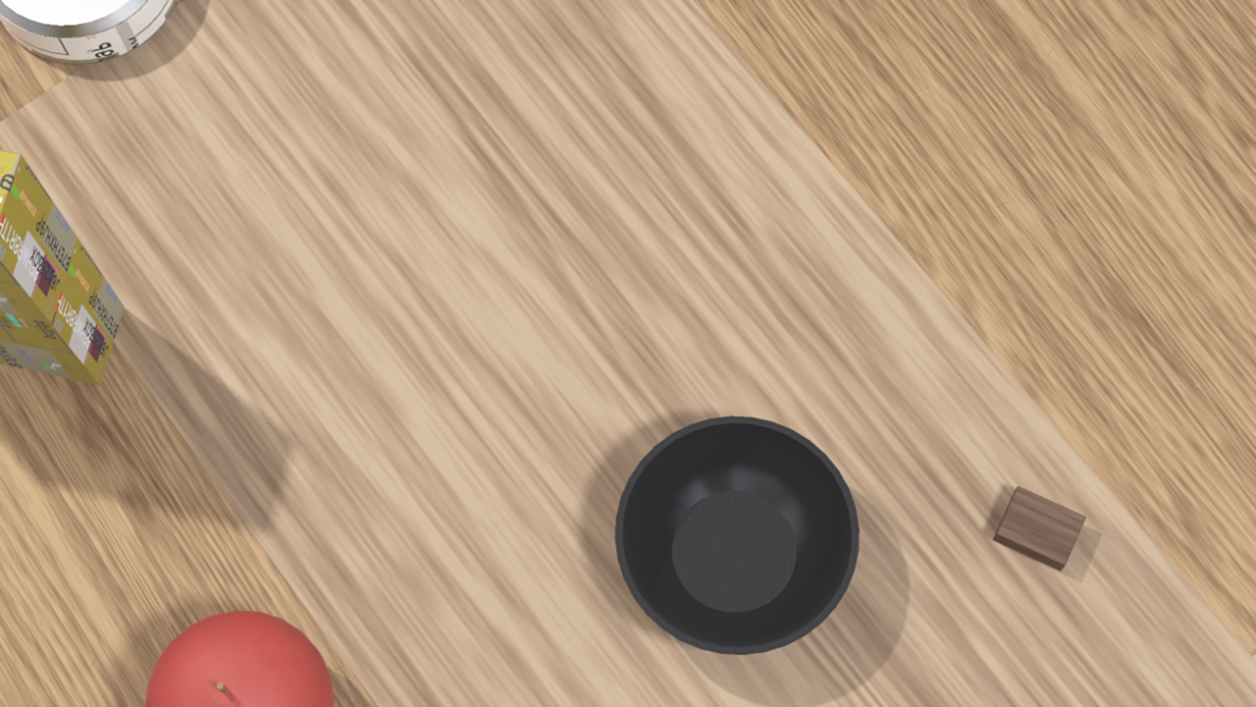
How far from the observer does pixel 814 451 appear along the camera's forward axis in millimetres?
904

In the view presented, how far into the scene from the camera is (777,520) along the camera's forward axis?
92.7 cm

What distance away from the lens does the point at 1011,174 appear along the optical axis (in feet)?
3.21

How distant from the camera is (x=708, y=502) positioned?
93.0 centimetres

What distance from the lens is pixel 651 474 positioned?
91.1 cm

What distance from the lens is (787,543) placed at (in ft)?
3.03

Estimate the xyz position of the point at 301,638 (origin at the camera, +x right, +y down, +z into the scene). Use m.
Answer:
(-0.127, 0.111, 0.872)

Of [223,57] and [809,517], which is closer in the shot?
[809,517]

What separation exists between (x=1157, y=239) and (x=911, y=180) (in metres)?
0.11

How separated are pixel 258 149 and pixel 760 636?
0.31 meters

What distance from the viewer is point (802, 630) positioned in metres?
0.88

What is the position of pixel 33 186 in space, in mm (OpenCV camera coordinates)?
(-218, -61, 821)

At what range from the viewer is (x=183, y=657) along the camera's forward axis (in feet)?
2.80

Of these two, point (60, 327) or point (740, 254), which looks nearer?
point (60, 327)

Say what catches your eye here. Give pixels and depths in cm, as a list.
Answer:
- bowl (737,535): 92.5 cm

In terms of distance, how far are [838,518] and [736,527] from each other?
45 millimetres

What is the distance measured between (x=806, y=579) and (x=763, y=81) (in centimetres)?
22.8

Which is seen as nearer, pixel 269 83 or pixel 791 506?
pixel 791 506
